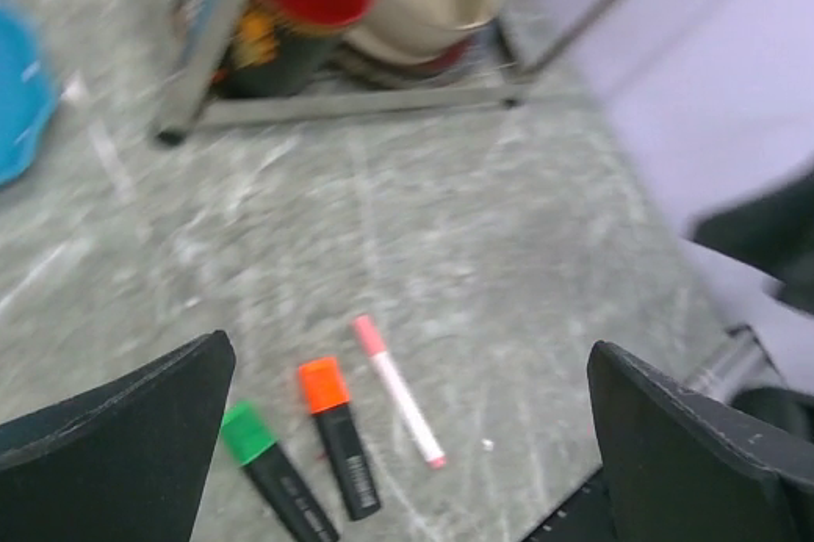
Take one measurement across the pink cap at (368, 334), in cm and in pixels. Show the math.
Physical size ≈ 3.0 cm
Endpoints: (359, 316), (378, 353)
Apparent size = √((378 - 359)² + (353 - 316)²) = 42 px
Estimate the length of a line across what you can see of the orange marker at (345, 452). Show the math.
Physical size ≈ 10.5 cm
Endpoints: (315, 360), (367, 516)
Apparent size = √((367 - 315)² + (516 - 360)²) = 164 px
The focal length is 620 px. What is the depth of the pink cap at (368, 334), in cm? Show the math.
Distance = focal length · physical size / apparent size = 620 · 3.0 / 42 = 44.3 cm
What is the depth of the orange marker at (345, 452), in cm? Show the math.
Distance = focal length · physical size / apparent size = 620 · 10.5 / 164 = 39.7 cm
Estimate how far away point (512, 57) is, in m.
0.655
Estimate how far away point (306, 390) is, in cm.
40.1
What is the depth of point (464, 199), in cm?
57.8
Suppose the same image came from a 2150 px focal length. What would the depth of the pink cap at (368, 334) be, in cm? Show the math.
Distance = focal length · physical size / apparent size = 2150 · 3.0 / 42 = 153.6 cm
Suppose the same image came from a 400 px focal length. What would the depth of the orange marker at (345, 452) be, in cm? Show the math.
Distance = focal length · physical size / apparent size = 400 · 10.5 / 164 = 25.6 cm
